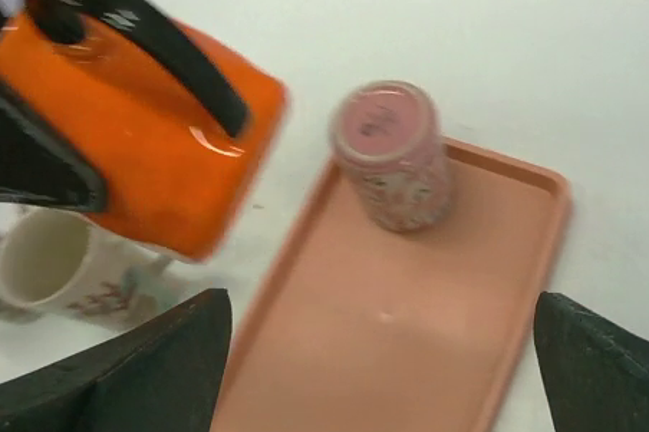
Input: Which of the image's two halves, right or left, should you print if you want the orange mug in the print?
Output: left
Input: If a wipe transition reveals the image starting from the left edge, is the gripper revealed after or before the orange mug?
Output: after
